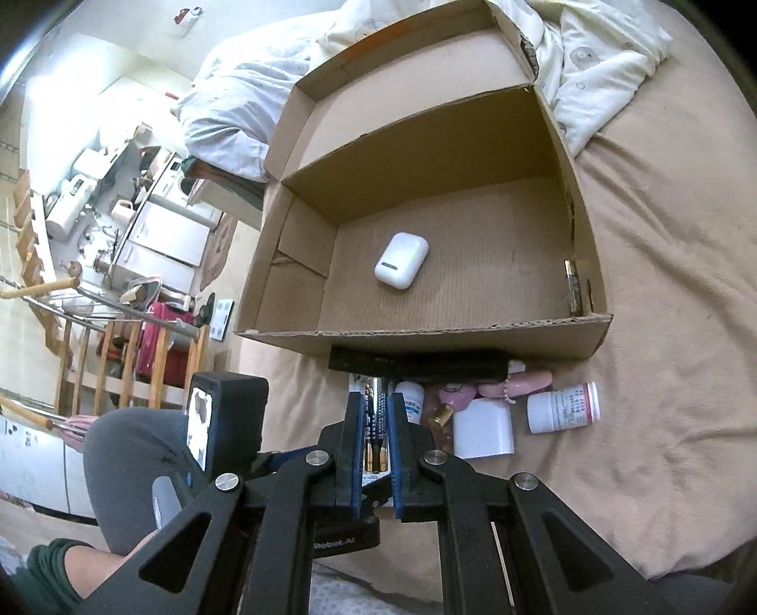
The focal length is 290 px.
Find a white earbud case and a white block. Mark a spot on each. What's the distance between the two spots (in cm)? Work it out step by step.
White earbud case: pixel (401, 260), depth ~ 26.0 cm
White block: pixel (484, 428), depth ~ 17.6 cm
Gap across the image ~ 13.7 cm
Depth gap = 26.0 - 17.6 = 8.4 cm
Straight-line distance = sqrt(gap across the image**2 + depth gap**2) = sqrt(13.7**2 + 8.4**2) = 16.1 cm
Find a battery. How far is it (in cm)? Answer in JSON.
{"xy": [376, 428], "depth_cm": 10.9}
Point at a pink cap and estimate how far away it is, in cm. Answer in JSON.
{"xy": [530, 384], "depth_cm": 16.3}
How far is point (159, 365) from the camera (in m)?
1.327
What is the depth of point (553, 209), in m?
0.203
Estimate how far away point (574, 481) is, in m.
0.138
